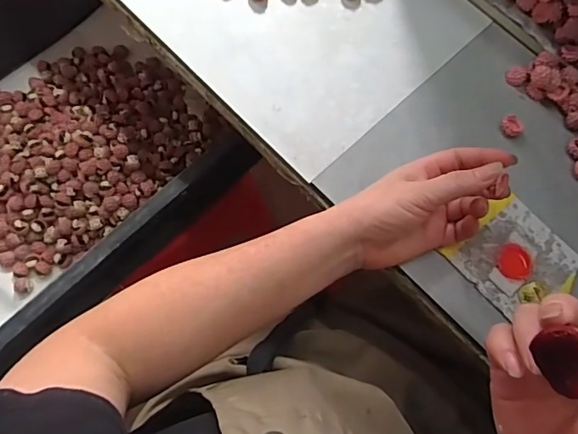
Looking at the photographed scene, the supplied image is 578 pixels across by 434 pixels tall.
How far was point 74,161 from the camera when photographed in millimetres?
682

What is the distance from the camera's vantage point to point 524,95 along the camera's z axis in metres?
0.448

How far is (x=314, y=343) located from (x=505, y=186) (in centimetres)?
26.0

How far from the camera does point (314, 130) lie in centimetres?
43.1

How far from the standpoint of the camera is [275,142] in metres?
0.427

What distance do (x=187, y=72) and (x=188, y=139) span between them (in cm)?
27.8

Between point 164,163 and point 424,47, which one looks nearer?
point 424,47

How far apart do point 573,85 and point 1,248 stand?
0.727m

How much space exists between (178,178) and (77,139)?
18.0cm

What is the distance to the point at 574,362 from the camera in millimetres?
212

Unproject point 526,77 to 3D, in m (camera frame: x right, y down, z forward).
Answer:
(0.229, -0.135, 0.446)

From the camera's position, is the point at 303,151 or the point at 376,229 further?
the point at 303,151

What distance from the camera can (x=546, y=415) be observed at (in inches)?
10.55

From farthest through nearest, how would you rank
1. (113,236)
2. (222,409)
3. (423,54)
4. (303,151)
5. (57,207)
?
(57,207), (113,236), (423,54), (303,151), (222,409)

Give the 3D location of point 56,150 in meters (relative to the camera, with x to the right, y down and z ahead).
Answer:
(-0.326, -0.094, 0.693)

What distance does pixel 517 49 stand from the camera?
46.1 centimetres

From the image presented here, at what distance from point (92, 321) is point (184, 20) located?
0.984 ft

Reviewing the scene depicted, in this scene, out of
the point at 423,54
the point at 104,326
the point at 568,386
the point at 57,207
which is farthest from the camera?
the point at 57,207

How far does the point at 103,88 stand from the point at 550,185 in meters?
0.633

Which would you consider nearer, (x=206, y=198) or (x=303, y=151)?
(x=303, y=151)

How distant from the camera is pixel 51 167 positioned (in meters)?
0.686

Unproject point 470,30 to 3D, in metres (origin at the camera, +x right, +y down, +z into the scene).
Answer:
(0.185, -0.190, 0.475)

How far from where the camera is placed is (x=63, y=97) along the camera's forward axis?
72.1cm
